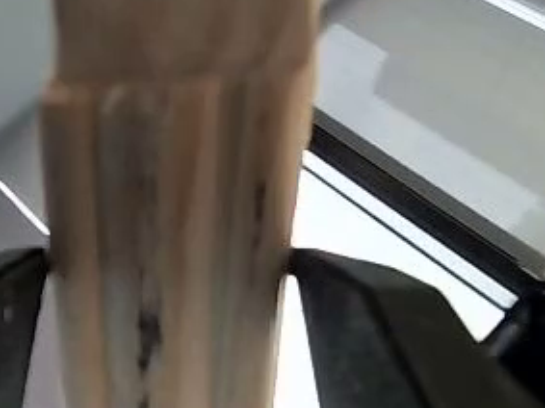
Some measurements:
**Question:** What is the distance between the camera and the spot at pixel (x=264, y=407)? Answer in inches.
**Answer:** around 4.0 inches

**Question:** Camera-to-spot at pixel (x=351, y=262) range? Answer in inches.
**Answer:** around 3.5 inches

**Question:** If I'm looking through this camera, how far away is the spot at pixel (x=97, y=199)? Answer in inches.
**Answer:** around 3.5 inches

